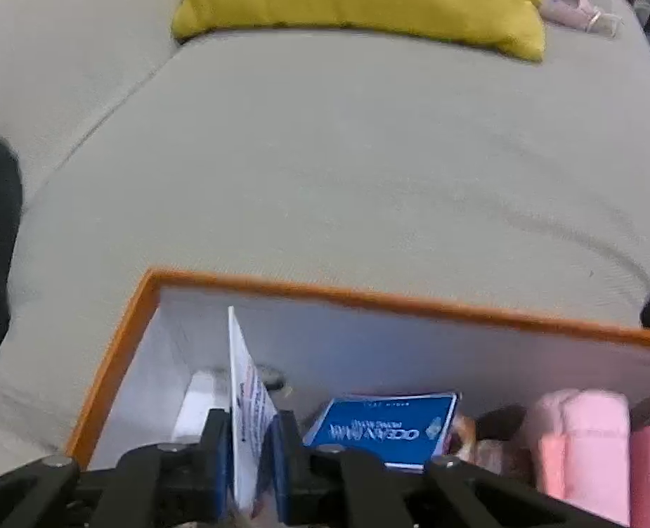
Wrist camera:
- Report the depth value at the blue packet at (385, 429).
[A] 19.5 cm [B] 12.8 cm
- A
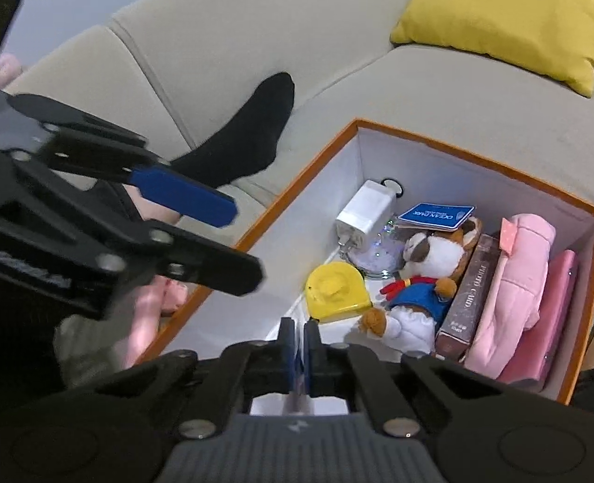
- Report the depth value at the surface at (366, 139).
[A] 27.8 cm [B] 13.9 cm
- A
